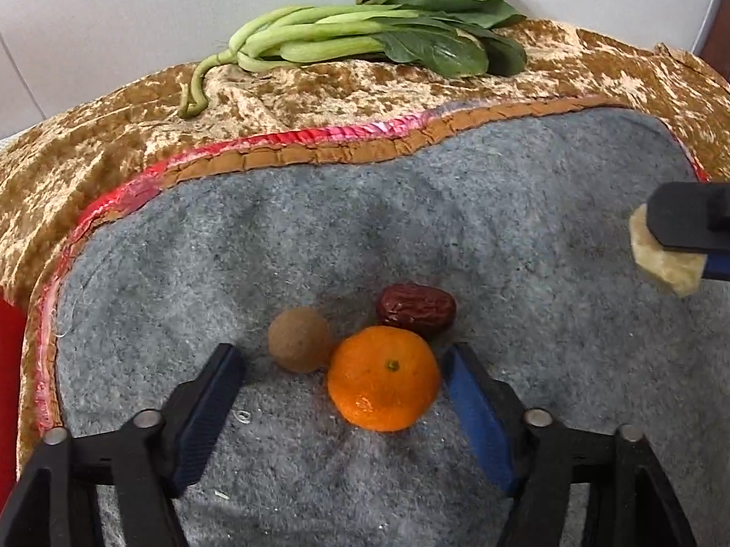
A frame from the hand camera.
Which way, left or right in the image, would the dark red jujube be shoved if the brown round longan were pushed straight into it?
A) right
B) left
A) right
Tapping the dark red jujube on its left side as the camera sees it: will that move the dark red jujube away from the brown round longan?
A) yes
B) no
A) yes
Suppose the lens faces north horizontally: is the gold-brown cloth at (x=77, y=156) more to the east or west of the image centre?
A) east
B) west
B) west
